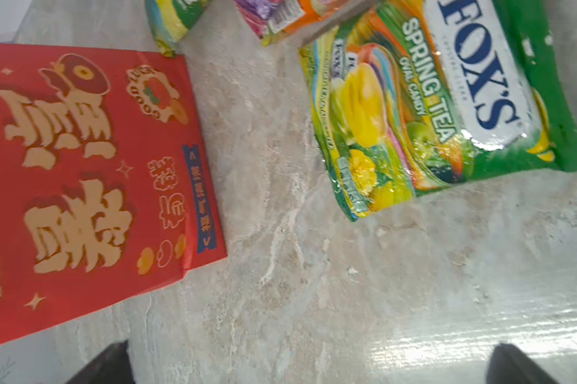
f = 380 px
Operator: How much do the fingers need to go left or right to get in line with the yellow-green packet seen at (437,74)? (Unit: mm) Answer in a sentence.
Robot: Measured sideways from the fingers, the position of the yellow-green packet seen at (437,74) is 78 mm right.
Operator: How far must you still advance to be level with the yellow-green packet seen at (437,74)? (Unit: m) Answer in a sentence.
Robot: The approach depth from the fingertips to the yellow-green packet seen at (437,74) is about 0.159 m.
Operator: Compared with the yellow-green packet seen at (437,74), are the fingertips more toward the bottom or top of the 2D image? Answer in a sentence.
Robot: The fingertips are closer to the bottom edge than the yellow-green packet seen at (437,74).
